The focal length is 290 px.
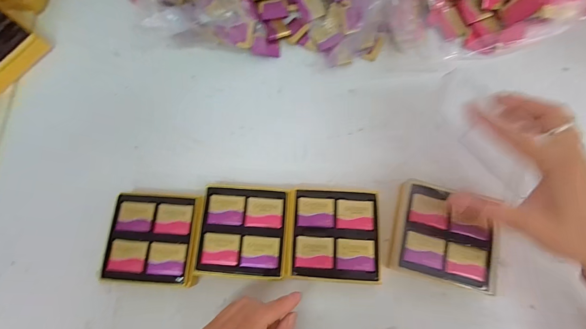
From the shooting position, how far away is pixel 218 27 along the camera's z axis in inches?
14.84

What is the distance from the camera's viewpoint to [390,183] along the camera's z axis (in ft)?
1.119

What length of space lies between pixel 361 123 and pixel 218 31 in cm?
22.4

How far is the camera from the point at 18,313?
1.122ft

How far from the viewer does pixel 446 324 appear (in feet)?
1.019

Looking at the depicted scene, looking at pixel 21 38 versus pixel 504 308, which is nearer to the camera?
pixel 504 308

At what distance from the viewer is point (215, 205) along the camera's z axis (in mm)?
321

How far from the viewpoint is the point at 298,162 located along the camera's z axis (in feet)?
1.200

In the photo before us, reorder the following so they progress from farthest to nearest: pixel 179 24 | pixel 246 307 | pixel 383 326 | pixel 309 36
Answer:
pixel 309 36, pixel 179 24, pixel 383 326, pixel 246 307

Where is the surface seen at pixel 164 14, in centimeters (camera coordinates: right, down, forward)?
(-15.5, -18.1, 34.7)

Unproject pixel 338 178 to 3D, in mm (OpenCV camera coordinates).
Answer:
(56, 17, 353)

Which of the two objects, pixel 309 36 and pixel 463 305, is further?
pixel 309 36

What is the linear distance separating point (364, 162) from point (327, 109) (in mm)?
89

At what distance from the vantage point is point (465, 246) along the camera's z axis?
0.302m

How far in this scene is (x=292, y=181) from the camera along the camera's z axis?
35.1 centimetres

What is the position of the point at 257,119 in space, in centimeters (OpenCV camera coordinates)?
(-4.8, -6.0, 38.5)

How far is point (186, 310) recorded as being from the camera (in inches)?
12.55

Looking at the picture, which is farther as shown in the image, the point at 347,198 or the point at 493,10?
the point at 493,10

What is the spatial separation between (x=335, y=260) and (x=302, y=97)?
215 mm

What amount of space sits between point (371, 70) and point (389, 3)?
0.275 ft

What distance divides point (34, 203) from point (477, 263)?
20.08 inches

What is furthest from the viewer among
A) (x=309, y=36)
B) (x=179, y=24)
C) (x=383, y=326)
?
(x=309, y=36)

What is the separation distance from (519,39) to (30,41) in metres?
0.666
